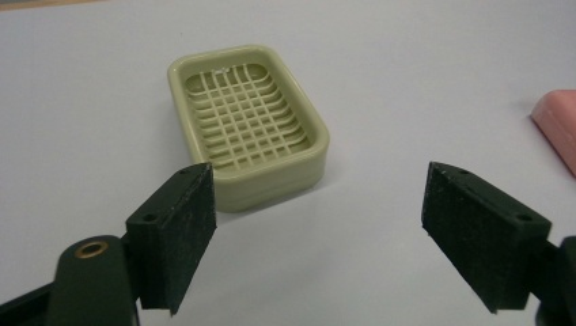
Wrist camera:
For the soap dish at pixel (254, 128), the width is 0.084 m.
